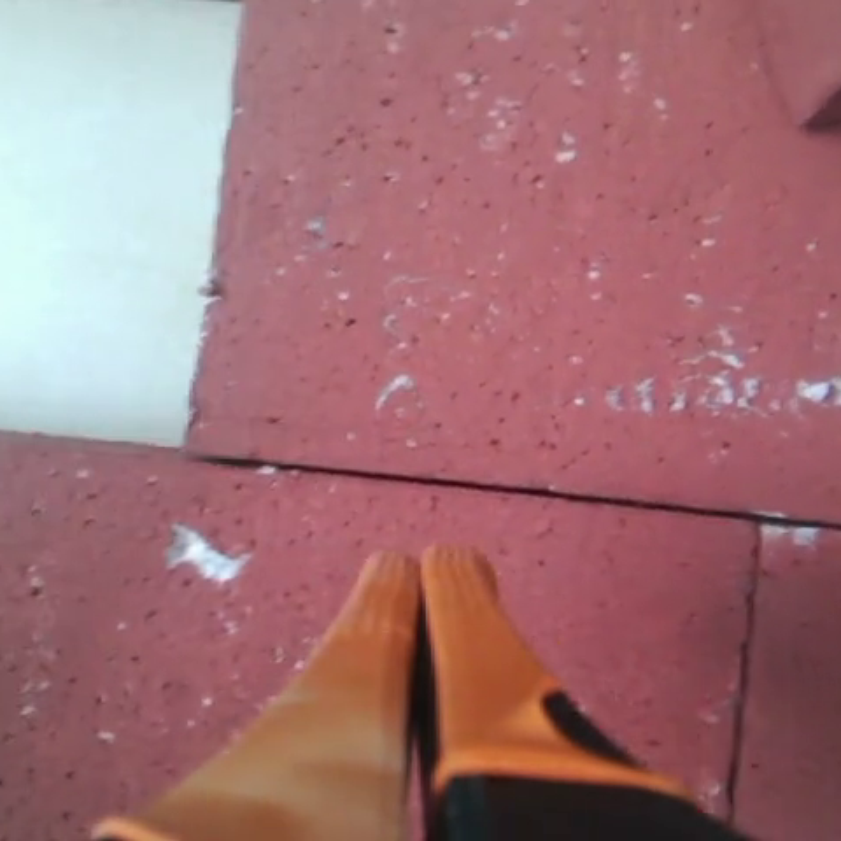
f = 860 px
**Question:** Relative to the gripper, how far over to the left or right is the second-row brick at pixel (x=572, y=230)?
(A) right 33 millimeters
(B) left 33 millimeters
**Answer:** (A) right 33 millimeters

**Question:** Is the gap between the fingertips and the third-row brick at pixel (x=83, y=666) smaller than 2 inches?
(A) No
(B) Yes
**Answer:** (A) No

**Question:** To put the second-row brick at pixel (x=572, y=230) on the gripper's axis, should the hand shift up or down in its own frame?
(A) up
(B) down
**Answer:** (A) up

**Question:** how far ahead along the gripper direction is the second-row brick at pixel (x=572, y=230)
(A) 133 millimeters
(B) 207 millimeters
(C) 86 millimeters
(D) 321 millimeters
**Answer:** (C) 86 millimeters

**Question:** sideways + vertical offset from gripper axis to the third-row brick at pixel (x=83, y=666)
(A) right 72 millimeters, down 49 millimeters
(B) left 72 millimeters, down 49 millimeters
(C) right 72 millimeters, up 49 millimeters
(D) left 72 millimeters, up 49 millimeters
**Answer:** (B) left 72 millimeters, down 49 millimeters

